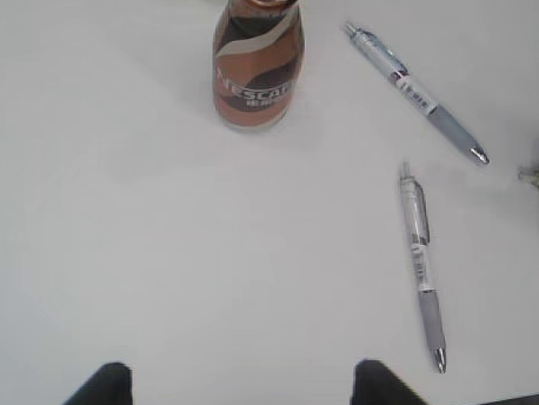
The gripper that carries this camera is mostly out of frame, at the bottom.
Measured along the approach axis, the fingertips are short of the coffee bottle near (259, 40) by 10 inches.
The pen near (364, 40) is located 15 inches from the end effector's fingertips.
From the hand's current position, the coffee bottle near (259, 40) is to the right.
